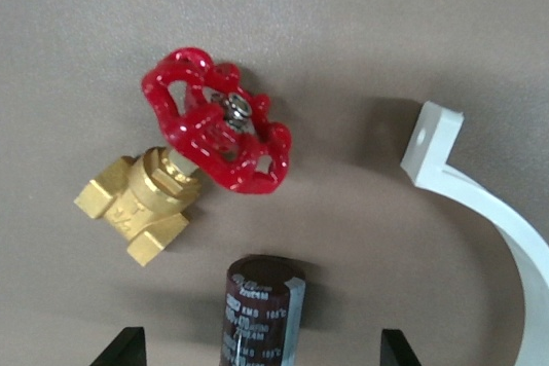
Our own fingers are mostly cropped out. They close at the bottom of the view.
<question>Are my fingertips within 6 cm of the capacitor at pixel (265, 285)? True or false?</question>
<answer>true</answer>
